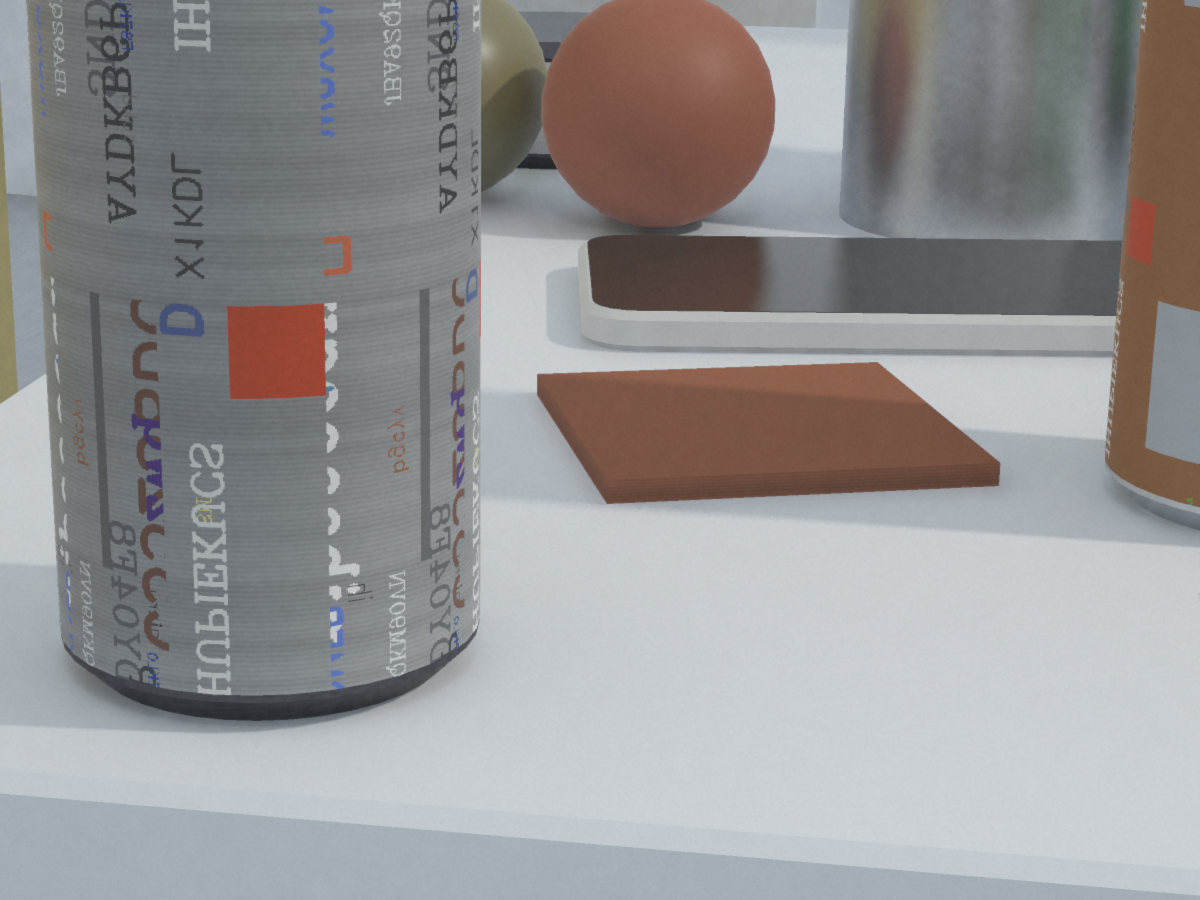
- the ball @ x=658, y=110 z-depth (m): 0.535
- extra camera distance the point at x=563, y=174 compared to the point at x=145, y=592 (m): 0.287
- estimated depth of the tile @ x=758, y=433 (m): 0.385
- the point at x=47, y=477 depth (from camera) (m): 0.369
